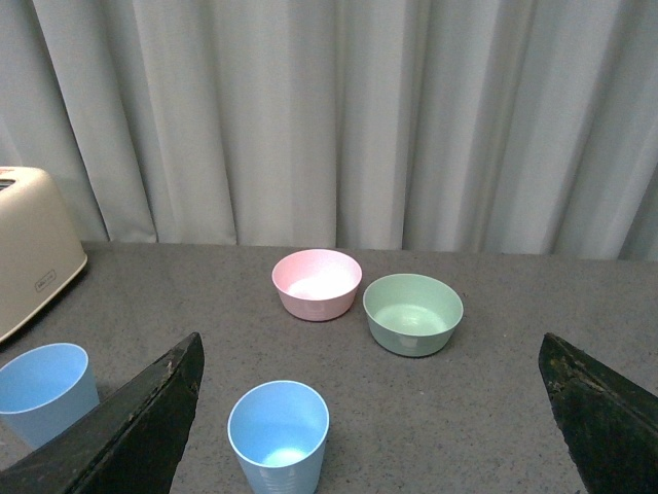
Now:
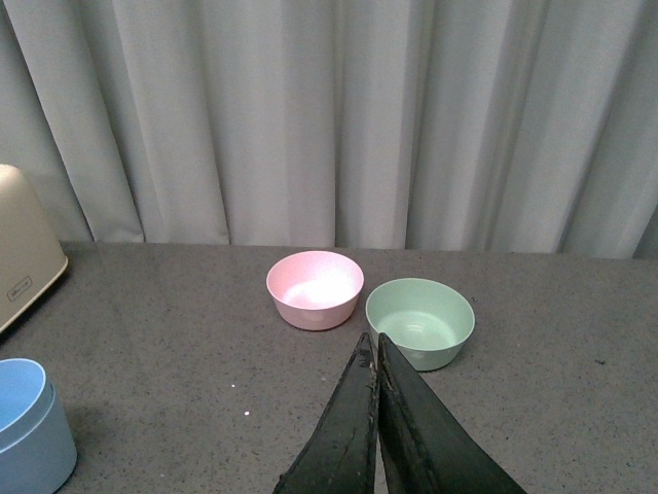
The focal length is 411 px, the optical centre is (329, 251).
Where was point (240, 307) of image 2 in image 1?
[247, 300]
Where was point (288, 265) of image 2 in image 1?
[292, 261]
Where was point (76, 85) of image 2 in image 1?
[100, 96]
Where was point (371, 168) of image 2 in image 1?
[370, 173]
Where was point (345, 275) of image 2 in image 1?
[345, 271]
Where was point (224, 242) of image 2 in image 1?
[232, 242]
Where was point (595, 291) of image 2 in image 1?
[579, 288]
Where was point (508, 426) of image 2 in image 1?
[492, 405]
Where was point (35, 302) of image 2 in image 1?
[57, 294]
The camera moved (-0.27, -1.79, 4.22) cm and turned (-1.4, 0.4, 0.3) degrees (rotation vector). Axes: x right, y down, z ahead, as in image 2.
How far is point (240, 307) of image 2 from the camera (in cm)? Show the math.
In image 1: (247, 300)
Lens distortion: small
Without the rotation = (247, 300) rotated by (1.4, -0.4, -0.3) degrees = (244, 290)
Parallax in y = 290 - 307 = -17 px
Pixels from centre = 290 - 251 = 39 px
Depth = (focal length * move down - pixels from centre * move ahead) / parallax = (411 * (-1.79) - 39 * 4.22) / (-17) = (-735.69 - 164.58) / (-17) = -900.27 / (-17) = 53.0 cm
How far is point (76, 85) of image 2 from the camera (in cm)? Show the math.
In image 1: (100, 96)
Lens distortion: small
Without the rotation = (100, 96) rotated by (1.4, -0.4, -0.3) degrees = (93, 85)
Parallax in x = 93 - 76 = 17 px
Pixels from centre = 93 - 329 = -236 px
Depth = (focal length * move right - pixels from centre * move ahead) / parallax = (411 * (-0.27) - (-236) * 4.22) / 17 = (-110.97 - (-995.92)) / 17 = 884.95 / 17 = 52.1 cm
